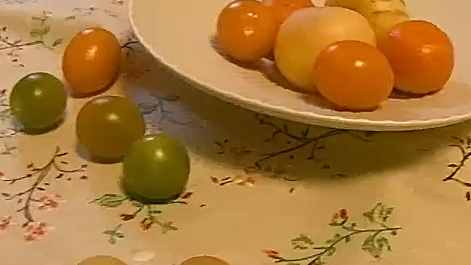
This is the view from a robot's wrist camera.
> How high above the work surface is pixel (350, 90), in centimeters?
It's 3.4 centimetres up.
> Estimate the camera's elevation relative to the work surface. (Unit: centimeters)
It's 15.1 centimetres up.
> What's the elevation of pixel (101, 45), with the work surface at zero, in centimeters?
It's 2.6 centimetres up.
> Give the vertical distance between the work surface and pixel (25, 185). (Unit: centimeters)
Its height is 0.0 centimetres.
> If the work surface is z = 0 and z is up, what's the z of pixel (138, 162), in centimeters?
It's 1.5 centimetres up.
